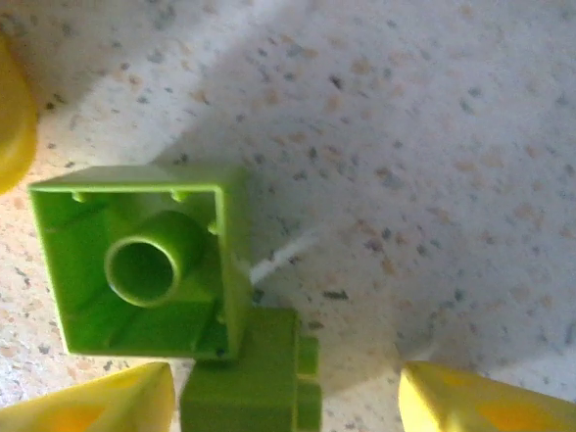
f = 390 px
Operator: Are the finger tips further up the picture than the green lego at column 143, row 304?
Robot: no
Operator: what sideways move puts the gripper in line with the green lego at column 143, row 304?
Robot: 2.7 cm to the left
